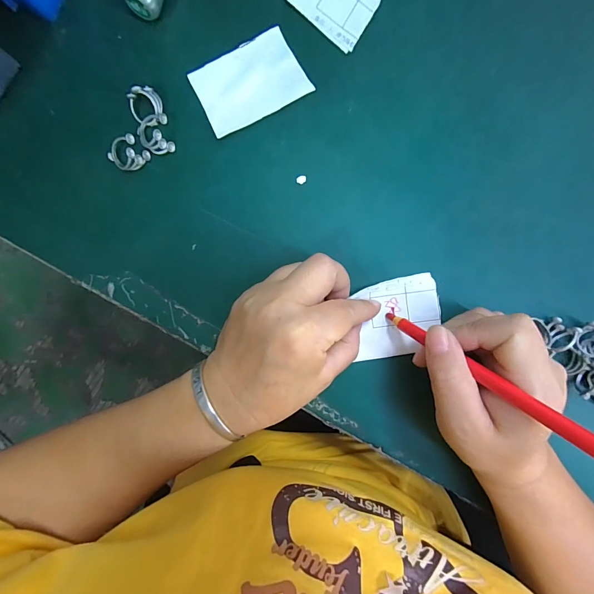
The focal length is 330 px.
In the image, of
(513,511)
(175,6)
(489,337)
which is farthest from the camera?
(175,6)

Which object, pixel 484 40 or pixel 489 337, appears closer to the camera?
pixel 489 337

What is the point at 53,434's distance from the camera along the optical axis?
0.687 feet

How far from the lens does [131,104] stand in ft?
0.725

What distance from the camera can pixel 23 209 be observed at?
0.232 metres

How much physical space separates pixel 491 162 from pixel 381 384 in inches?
6.99

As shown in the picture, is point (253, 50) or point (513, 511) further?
point (253, 50)

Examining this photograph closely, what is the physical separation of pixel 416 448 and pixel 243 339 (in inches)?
6.14

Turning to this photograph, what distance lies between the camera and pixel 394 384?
0.791 ft

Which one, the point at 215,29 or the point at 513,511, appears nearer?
the point at 513,511

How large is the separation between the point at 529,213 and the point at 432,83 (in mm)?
116

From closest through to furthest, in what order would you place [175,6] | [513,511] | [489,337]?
[489,337]
[513,511]
[175,6]

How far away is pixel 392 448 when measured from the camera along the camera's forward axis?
24.3 centimetres

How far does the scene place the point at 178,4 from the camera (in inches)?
8.74

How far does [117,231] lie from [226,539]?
201 mm

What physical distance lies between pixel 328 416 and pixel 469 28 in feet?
0.957

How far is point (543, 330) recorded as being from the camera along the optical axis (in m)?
0.237

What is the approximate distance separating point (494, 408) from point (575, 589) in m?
0.124

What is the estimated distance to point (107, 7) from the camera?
0.221 metres

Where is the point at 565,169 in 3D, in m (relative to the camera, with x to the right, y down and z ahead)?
(0.195, -0.093, 0.239)

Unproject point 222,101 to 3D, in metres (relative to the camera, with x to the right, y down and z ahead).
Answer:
(-0.051, -0.134, 0.225)

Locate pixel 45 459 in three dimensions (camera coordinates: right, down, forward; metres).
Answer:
(-0.150, 0.097, 0.196)

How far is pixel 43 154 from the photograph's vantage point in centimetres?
22.6
